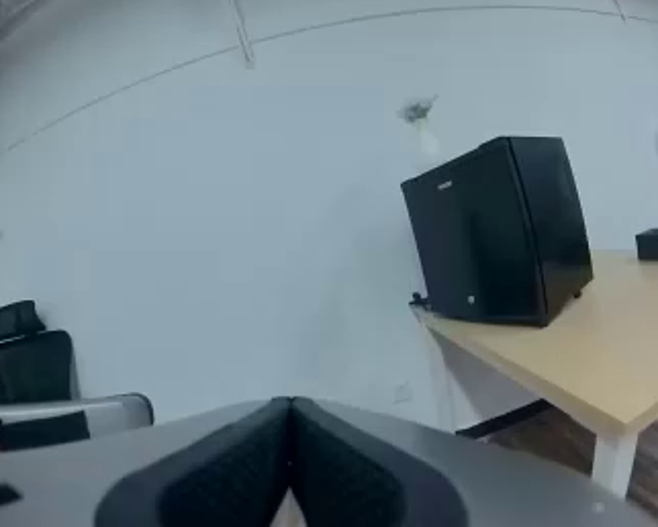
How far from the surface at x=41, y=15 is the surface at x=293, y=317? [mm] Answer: They're about 2627 millimetres apart.
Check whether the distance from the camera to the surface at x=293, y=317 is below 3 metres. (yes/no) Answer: Yes.
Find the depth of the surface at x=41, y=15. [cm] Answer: Close to 120.0 centimetres.
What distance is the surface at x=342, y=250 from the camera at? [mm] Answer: 1345 millimetres from the camera.
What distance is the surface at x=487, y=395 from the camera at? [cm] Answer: It's about 144.5 centimetres away.
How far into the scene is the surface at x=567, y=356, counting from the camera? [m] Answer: I'd say 0.564 metres.
